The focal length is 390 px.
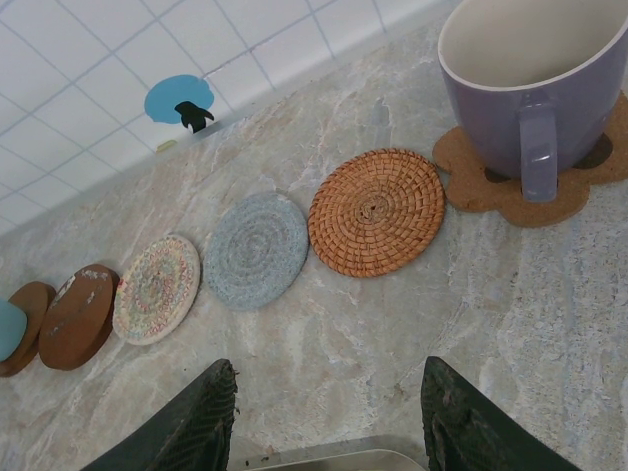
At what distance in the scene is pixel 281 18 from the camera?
398 millimetres

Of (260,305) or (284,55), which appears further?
(284,55)

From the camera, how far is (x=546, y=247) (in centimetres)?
22.7

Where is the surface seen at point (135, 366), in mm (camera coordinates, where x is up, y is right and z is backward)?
(-115, -157, -344)

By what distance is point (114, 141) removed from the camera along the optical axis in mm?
512

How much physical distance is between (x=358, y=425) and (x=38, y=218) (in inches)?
24.29

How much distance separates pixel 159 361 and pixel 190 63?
0.312 meters

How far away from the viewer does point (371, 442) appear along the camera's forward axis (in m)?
0.226

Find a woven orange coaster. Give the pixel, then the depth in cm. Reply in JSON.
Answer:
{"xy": [376, 211], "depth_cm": 28.9}

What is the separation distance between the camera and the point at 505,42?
23.4 centimetres

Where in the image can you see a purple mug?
[531,76]

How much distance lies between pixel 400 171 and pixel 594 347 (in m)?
0.164

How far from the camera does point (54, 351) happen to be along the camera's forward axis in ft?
1.285

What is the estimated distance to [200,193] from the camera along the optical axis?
411mm

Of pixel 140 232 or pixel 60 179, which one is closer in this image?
pixel 140 232

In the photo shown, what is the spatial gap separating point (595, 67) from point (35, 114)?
549 millimetres

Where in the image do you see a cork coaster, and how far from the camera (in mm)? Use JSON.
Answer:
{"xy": [476, 186], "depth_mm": 258}

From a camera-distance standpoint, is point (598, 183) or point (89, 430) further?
point (89, 430)

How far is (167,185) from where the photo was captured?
0.448 m

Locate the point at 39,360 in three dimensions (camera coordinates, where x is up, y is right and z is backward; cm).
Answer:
(-13.3, -29.3, -41.7)
